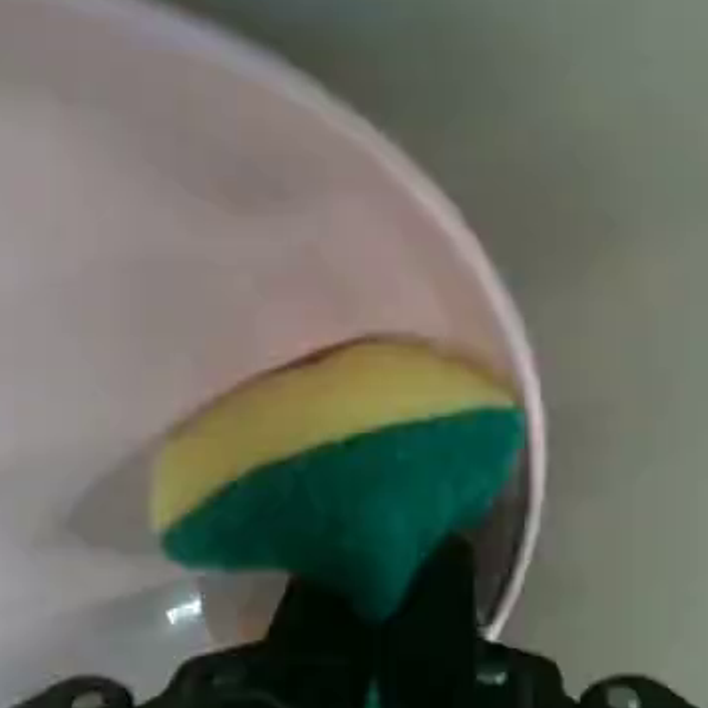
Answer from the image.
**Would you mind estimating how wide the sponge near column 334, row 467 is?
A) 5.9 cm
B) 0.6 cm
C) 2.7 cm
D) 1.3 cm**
A)

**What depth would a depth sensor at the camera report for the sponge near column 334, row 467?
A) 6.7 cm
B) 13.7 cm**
B)

